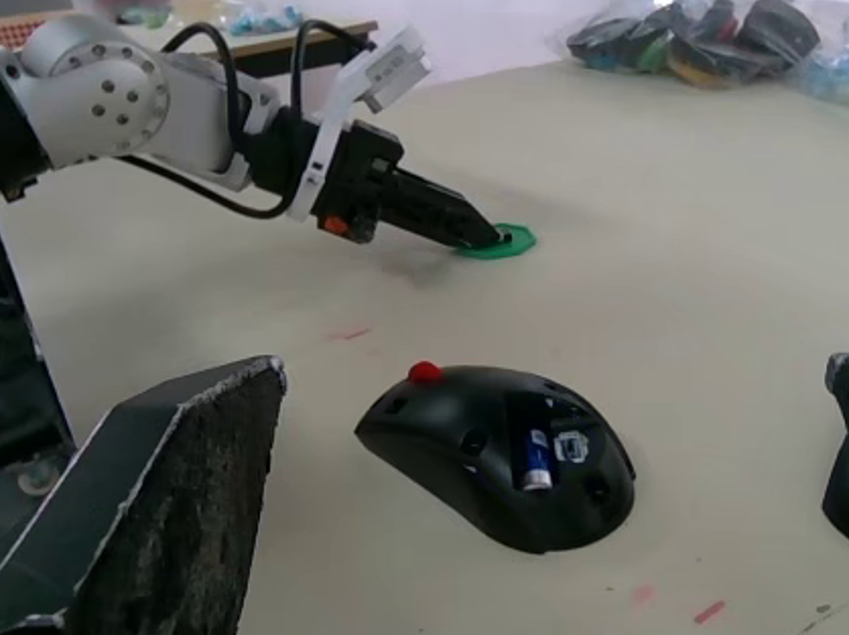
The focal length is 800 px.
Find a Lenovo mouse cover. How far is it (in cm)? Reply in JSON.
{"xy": [508, 447], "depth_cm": 26.5}
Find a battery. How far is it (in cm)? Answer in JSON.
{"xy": [535, 479], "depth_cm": 25.5}
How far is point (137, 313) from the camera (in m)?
0.410
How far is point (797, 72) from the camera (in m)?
0.786
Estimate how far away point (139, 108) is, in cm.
36.9
